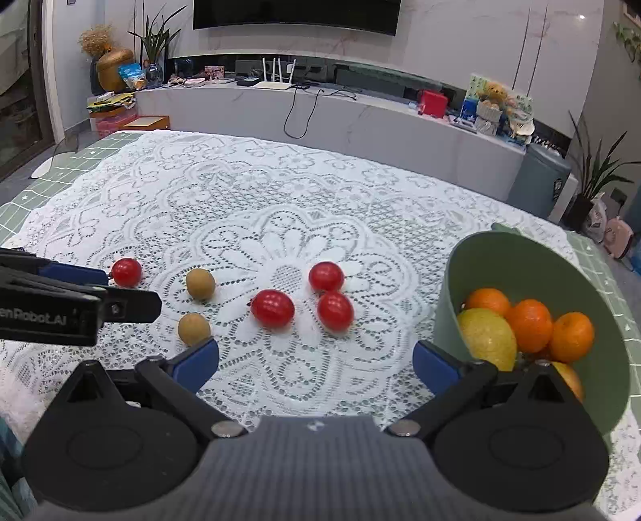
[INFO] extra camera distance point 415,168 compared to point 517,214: 1033 millimeters
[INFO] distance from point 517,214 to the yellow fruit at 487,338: 387 millimeters
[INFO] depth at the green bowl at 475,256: 235 millimeters
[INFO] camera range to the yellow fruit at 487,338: 179 millimeters
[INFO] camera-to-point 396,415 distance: 193 millimeters
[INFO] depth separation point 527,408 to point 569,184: 1147 millimeters
